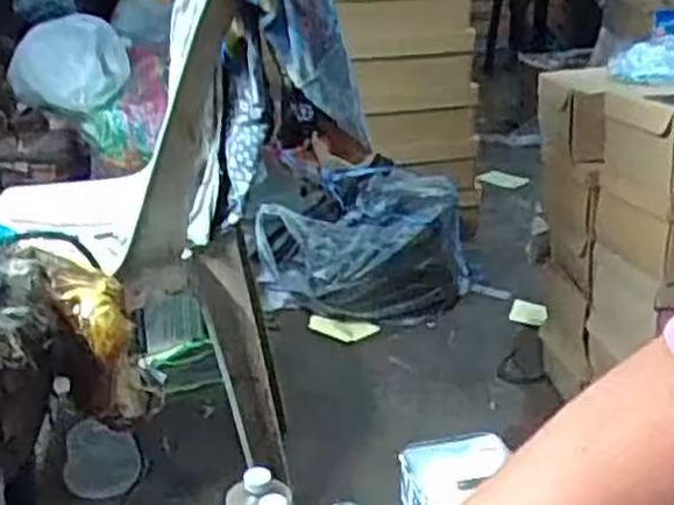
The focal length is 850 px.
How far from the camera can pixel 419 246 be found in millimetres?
1599

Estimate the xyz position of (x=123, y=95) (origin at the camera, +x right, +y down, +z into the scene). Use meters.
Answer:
(-0.431, -0.317, 1.712)

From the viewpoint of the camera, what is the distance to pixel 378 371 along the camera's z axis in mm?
1451

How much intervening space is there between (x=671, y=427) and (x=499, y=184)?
2.020 m

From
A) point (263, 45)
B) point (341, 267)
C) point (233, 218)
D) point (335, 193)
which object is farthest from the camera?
point (335, 193)

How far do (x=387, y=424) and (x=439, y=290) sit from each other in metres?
0.366

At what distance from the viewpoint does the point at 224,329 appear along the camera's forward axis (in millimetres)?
988

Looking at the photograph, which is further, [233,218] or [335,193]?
[335,193]

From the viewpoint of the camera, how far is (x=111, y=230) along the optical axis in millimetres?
1072

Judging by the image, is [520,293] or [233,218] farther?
[520,293]

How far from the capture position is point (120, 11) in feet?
7.178

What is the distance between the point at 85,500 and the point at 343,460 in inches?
15.07

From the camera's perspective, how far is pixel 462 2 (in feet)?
5.604

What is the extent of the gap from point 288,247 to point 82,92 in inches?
20.71

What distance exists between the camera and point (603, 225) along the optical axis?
1.181 meters

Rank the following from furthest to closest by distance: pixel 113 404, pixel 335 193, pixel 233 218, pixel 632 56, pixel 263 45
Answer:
pixel 335 193 > pixel 632 56 > pixel 233 218 > pixel 263 45 > pixel 113 404

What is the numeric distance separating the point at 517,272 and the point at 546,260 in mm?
404

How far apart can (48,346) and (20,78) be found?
138.5 centimetres

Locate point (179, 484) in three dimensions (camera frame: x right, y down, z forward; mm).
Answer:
(-217, 320, 1170)

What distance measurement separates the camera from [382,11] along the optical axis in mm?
1690

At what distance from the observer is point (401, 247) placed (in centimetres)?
155.8

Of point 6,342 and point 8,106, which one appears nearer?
point 6,342

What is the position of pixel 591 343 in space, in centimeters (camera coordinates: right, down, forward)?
(36.4, 13.1, 124.0)
